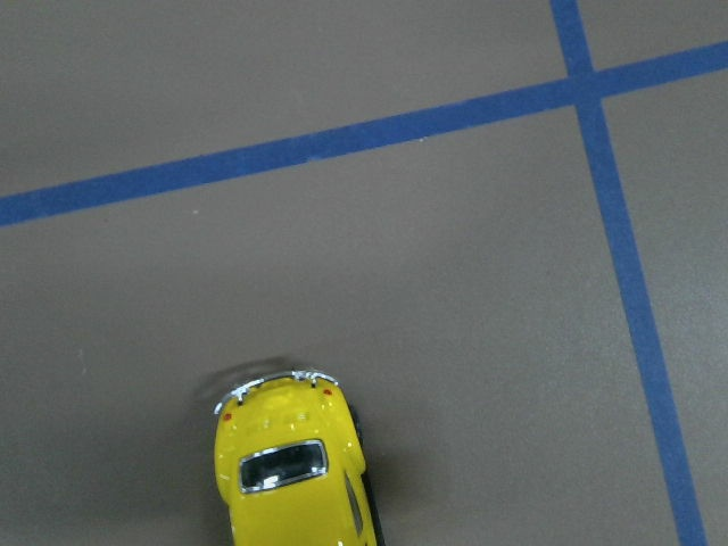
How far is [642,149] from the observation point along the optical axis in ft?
0.625

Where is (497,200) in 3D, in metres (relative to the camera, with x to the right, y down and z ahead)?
(0.048, -0.025, 0.187)

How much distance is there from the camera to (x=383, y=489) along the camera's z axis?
18.2 cm

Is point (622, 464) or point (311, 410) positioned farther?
point (622, 464)

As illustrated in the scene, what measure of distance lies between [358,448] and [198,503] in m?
0.063

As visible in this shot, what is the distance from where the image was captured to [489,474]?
7.25 inches

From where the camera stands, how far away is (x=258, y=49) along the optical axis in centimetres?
18.5

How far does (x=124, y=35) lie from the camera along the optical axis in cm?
18.3

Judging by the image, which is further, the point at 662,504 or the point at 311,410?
the point at 662,504

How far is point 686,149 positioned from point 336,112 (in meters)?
0.129

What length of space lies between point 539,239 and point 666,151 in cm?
5.7

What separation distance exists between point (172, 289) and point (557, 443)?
14.6 centimetres

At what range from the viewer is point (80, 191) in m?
0.181

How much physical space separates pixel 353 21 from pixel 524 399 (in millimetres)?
148

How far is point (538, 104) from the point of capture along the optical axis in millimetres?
189

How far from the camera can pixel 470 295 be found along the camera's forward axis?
0.186m

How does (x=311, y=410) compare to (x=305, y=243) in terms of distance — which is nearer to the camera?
(x=311, y=410)

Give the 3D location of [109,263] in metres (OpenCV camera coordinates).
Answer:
(-0.088, -0.003, 0.180)

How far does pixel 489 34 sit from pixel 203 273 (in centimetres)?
13.3

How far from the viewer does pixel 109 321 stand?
0.590 feet

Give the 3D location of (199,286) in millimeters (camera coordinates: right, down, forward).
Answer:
(-57, 5, 182)
